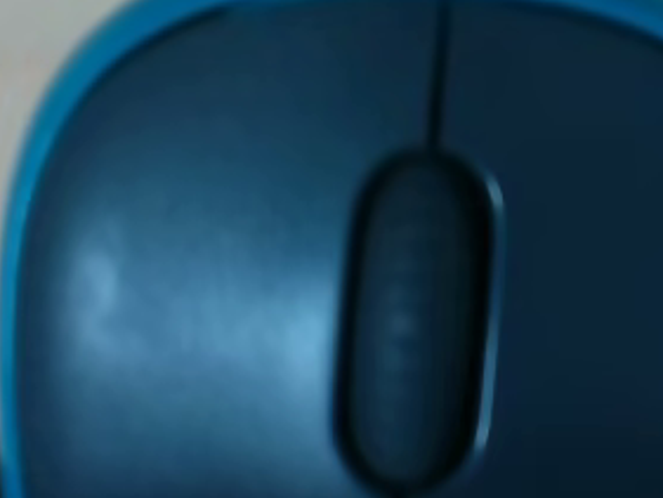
<question>Quick one: depth of the spot at pixel (609, 1)?</question>
<answer>94 mm from the camera.</answer>
<question>Now find how far the spot at pixel (588, 48) is from the spot at pixel (437, 253).</question>
<answer>It comes to 17 mm.</answer>
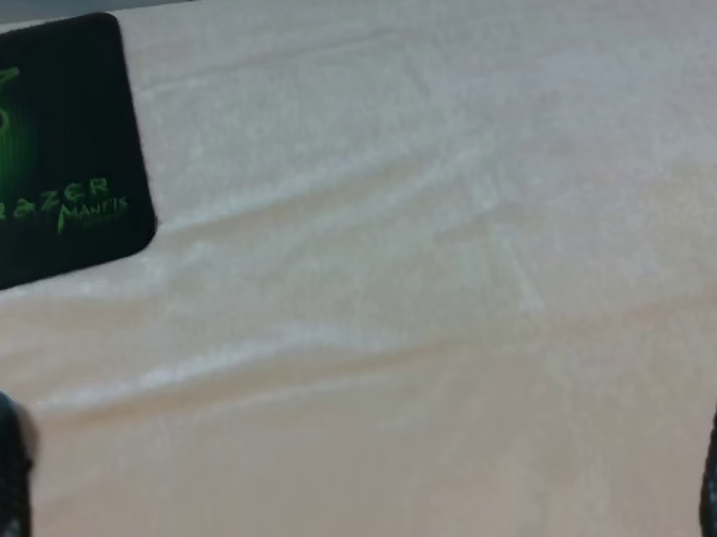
<question>Quick one: depth of the spot at pixel (500, 250)?</question>
<answer>478 mm from the camera.</answer>
<question>Now find how far the spot at pixel (173, 137) is from the spot at pixel (498, 359).</question>
<answer>It comes to 256 mm.</answer>
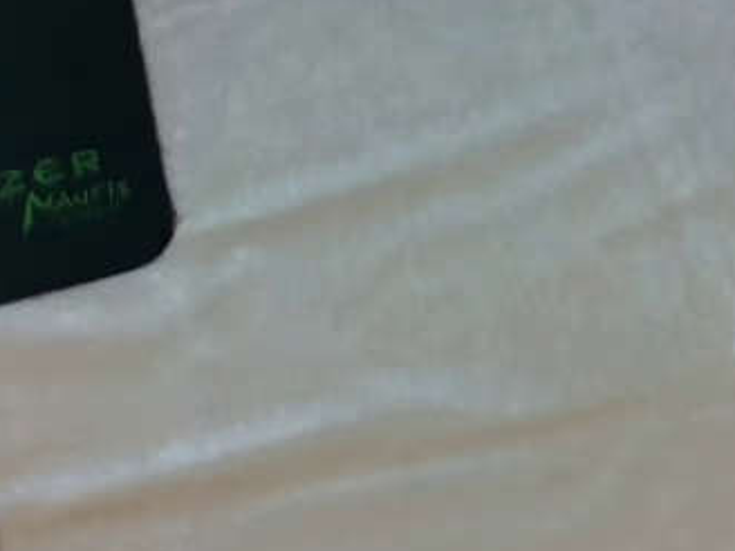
<question>Quick one: depth of the spot at pixel (460, 193)?</question>
<answer>507 mm from the camera.</answer>
<question>Now find how far the spot at pixel (460, 193) is from the spot at pixel (110, 200).</question>
<answer>It comes to 134 mm.</answer>
